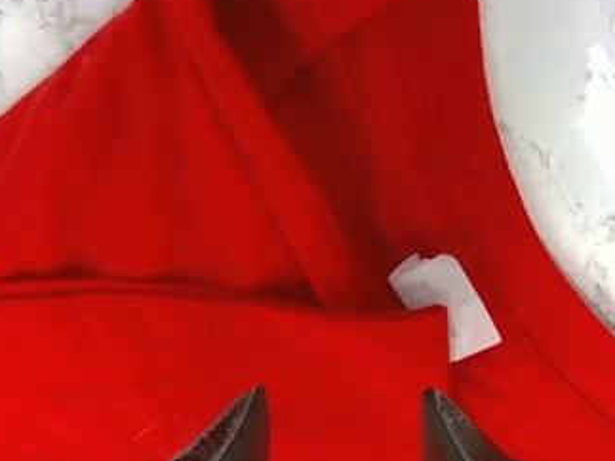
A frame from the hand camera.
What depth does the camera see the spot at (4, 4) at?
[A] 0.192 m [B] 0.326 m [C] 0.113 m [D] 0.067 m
A
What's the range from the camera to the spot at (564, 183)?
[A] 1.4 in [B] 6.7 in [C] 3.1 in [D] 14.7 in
B
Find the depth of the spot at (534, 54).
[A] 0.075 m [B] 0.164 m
B
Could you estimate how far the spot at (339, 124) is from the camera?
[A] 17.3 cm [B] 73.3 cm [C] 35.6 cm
A
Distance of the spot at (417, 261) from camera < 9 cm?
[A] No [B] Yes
A
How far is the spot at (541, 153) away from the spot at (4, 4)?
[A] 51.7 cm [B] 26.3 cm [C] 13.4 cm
C
